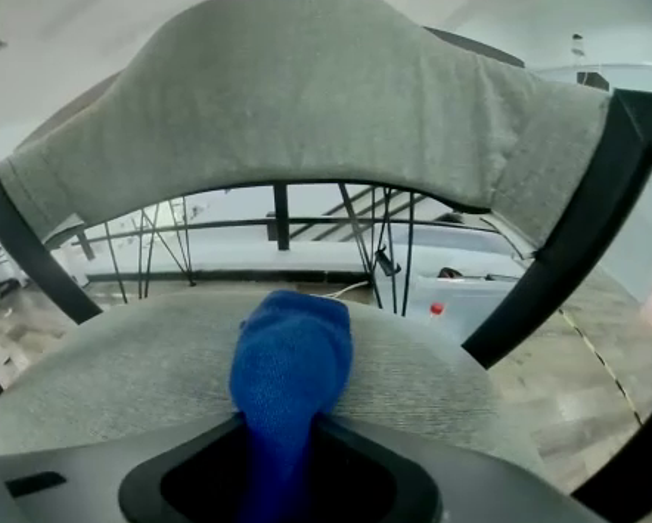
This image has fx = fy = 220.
20 cm: is the point at column 337, row 319 farther than that from the camera?
[A] Yes [B] No
[B] No
Give me the range from the camera to the point at column 396, row 420.
[A] 71.8 cm [B] 9.8 cm [C] 19.1 cm [D] 37.0 cm
[B] 9.8 cm
What's the length of the vector from the point at column 396, row 420 to the point at column 108, row 282?
[A] 103.8 cm [B] 162.8 cm
[B] 162.8 cm
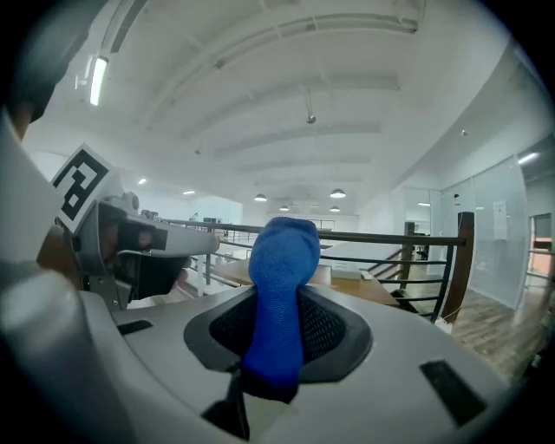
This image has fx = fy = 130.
10 cm: is the point at column 350, row 309 farther than that from the camera?
[A] Yes [B] No
[B] No
Give me the range from the camera to the point at column 272, row 136.
[A] 1519.1 cm [B] 331.9 cm [C] 3249.6 cm [D] 710.1 cm
[B] 331.9 cm
What's the length of the vector from the point at column 392, row 153 to the point at column 329, row 162?
[A] 646.9 cm [B] 376.4 cm [C] 219.1 cm
[C] 219.1 cm
